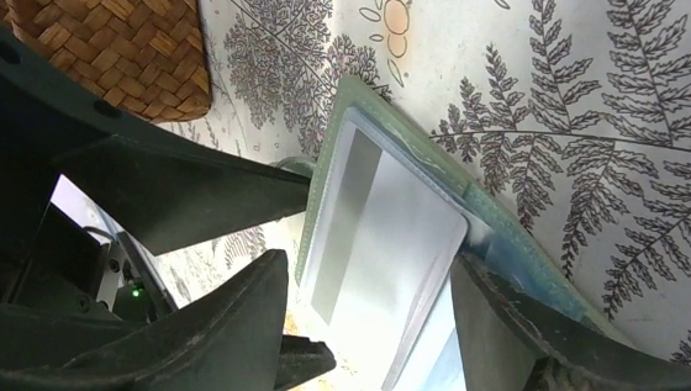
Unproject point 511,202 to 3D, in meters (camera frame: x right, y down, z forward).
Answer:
(0.042, 0.002, 0.132)

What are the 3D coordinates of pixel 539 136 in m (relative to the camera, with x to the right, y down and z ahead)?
(0.045, -0.014, 0.120)

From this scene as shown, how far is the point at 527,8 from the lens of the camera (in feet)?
0.37

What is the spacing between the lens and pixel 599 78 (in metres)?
0.10

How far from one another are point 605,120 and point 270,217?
13.7cm

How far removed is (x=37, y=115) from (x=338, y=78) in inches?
3.86

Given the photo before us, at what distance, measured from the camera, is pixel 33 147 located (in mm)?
184

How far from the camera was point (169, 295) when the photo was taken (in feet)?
1.66

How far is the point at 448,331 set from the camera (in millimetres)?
162

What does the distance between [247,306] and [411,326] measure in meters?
0.08

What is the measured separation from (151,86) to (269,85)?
69 millimetres

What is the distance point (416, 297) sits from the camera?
6.56 inches

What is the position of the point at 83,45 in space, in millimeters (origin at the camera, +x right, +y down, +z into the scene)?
(-113, -65, 235)

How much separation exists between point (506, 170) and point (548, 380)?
7.0 cm

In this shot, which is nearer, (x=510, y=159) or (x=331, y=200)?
(x=510, y=159)

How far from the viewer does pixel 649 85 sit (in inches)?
3.80

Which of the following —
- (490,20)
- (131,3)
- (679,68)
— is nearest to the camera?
(679,68)

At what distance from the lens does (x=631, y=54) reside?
0.10m

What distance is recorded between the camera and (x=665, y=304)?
0.345ft

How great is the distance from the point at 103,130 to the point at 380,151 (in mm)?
93

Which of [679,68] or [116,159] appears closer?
[679,68]

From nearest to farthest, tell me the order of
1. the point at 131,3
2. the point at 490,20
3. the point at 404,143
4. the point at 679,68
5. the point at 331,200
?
the point at 679,68 → the point at 490,20 → the point at 404,143 → the point at 331,200 → the point at 131,3

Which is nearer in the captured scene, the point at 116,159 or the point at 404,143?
the point at 404,143
